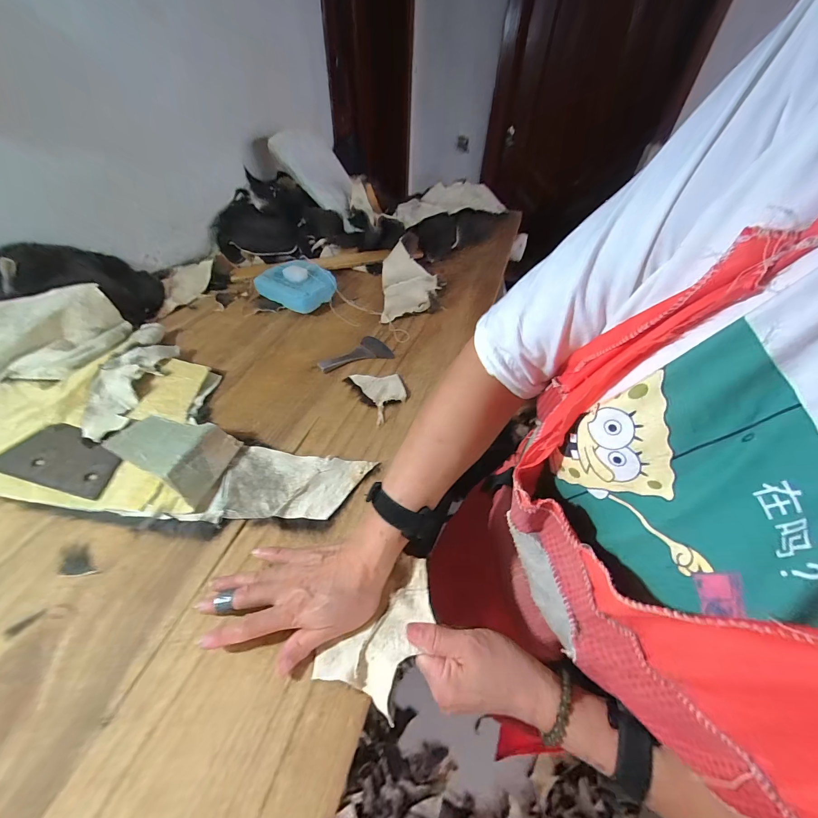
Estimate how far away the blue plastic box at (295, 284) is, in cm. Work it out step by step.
Opposite edges: (254, 286), (337, 286)
Real span ≈ 18.5 cm
Apparent span = 337 - 254 = 83 px
Focal length ≈ 350 px
Distance from the camera = focal length · real span / apparent span = 350 · 18.5 / 83 = 78.0 cm
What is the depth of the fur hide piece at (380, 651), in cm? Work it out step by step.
Opposite edges: (424, 560), (354, 688)
Real span ≈ 13.7 cm
Apparent span = √((424 - 354)² + (688 - 560)²) = 146 px
Distance from the camera = focal length · real span / apparent span = 350 · 13.7 / 146 = 32.8 cm
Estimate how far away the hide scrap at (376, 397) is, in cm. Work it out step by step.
Opposite edges: (349, 375), (382, 424)
Real span ≈ 9.9 cm
Apparent span = √((382 - 349)² + (424 - 375)²) = 59 px
Distance from the camera = focal length · real span / apparent span = 350 · 9.9 / 59 = 58.7 cm
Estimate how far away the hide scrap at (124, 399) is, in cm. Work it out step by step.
Opposite edges: (154, 345), (85, 438)
Real span ≈ 18.2 cm
Apparent span = √((154 - 85)² + (438 - 345)²) = 116 px
Distance from the camera = focal length · real span / apparent span = 350 · 18.2 / 116 = 54.9 cm
